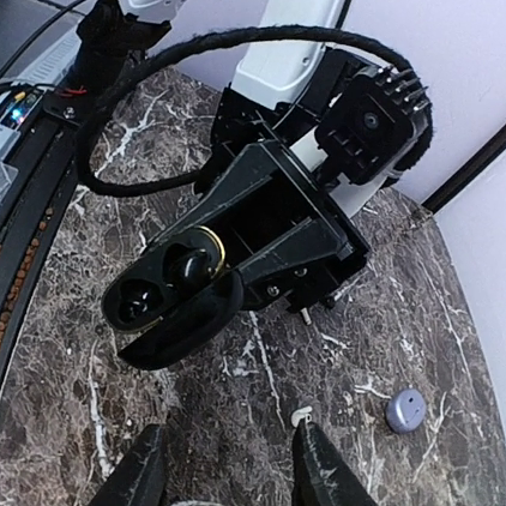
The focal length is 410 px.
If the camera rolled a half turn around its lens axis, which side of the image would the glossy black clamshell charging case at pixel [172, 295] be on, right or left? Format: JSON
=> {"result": "right"}
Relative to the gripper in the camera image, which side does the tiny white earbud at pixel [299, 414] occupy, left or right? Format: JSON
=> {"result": "right"}
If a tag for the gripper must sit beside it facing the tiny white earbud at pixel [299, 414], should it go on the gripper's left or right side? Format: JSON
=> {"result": "right"}
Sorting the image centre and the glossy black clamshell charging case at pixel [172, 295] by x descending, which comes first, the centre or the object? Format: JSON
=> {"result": "the centre"}
